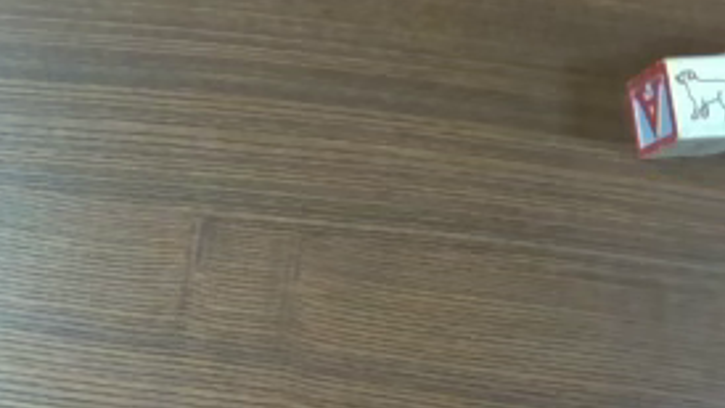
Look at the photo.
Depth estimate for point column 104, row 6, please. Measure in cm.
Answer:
31.6 centimetres
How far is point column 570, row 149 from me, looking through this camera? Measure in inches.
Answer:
13.2 inches
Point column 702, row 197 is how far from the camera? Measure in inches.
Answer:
13.3 inches
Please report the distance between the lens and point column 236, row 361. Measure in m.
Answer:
0.300 metres
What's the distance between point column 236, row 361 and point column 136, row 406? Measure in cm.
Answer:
3.8 centimetres
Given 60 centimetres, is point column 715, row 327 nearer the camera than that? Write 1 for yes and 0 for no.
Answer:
1
